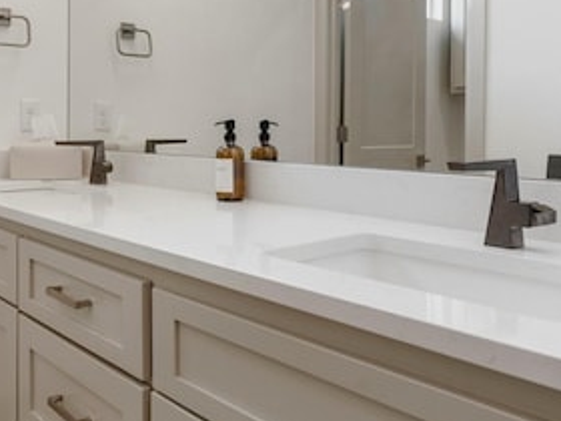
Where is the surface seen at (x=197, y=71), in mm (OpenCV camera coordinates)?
(-256, -426, 1774)

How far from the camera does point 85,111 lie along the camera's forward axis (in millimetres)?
2083

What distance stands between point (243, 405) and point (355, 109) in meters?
0.78

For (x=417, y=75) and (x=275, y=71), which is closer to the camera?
(x=417, y=75)

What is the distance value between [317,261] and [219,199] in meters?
0.57

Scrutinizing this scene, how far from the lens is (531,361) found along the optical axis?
571 millimetres

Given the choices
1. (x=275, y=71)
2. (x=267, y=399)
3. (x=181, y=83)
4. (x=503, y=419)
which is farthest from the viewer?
(x=181, y=83)

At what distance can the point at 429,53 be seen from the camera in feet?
4.08

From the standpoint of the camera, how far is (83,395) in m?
1.13

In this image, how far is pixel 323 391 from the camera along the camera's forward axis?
2.46 ft

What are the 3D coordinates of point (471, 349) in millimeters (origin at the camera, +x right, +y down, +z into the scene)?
(168, 122, 603)

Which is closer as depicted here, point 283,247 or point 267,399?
point 267,399

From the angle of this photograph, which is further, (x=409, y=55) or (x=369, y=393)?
(x=409, y=55)

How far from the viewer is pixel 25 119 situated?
202cm

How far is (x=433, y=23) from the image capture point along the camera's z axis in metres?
1.23

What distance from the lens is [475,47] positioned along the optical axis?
1184 mm

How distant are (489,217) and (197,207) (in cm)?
66

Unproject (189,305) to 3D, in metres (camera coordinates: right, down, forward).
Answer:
(-0.14, 0.14, 0.90)

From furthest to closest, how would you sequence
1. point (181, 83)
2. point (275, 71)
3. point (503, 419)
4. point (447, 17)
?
point (181, 83) > point (275, 71) > point (447, 17) > point (503, 419)

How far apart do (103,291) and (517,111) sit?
0.82 meters

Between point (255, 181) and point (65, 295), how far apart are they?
2.04 ft

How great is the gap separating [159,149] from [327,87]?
71 cm

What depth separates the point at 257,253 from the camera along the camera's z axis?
92 centimetres
